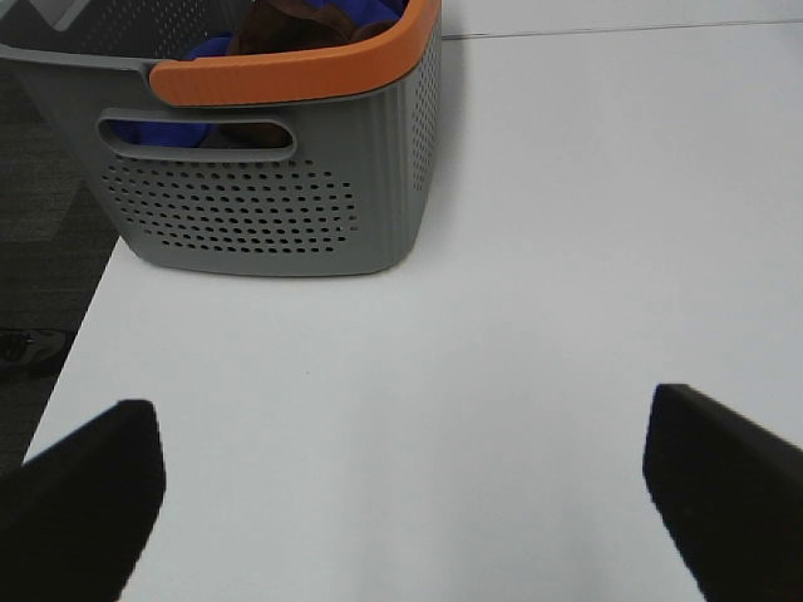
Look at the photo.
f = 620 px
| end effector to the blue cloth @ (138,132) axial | 15 inches. |
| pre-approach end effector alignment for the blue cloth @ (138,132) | 8 inches left, 0 inches up. |
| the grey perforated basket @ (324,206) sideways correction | 2 inches left. |
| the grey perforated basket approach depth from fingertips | 12 inches. |
